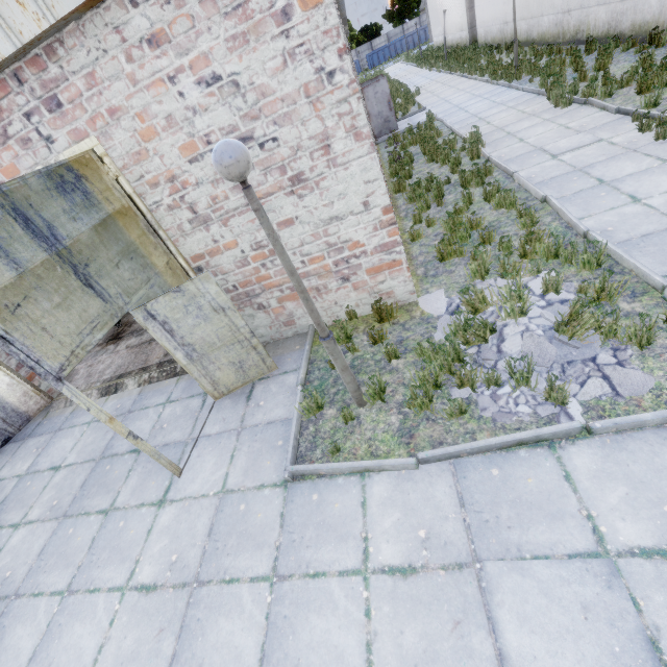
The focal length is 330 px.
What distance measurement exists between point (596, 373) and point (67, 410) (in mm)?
10207

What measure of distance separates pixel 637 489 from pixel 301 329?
5050 mm

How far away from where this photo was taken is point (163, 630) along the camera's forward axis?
3477 millimetres

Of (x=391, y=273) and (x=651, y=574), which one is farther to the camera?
(x=391, y=273)

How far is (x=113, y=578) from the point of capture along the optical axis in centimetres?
413

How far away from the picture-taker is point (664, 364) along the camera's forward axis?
3.54 metres

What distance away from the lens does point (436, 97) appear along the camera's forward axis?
18766mm

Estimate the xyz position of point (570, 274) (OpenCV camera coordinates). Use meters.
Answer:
(3.55, -0.88, 4.99)

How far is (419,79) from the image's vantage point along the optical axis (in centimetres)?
2659

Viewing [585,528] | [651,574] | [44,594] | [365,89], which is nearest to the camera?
[651,574]

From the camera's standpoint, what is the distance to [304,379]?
5449 mm

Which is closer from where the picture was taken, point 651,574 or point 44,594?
point 651,574

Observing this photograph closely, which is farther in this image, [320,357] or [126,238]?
[320,357]

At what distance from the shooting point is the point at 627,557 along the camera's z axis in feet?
8.48

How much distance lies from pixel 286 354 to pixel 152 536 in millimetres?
3269

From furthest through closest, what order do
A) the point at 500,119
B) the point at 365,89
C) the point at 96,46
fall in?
the point at 365,89, the point at 500,119, the point at 96,46

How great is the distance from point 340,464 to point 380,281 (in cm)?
310

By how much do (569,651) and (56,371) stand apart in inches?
203

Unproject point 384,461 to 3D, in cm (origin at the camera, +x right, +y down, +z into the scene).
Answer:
(57, 144, 377)

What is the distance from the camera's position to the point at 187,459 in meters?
4.97

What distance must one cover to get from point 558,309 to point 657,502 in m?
2.55

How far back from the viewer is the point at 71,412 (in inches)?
304

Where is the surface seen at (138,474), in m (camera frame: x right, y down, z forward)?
(-3.13, 2.26, 5.34)
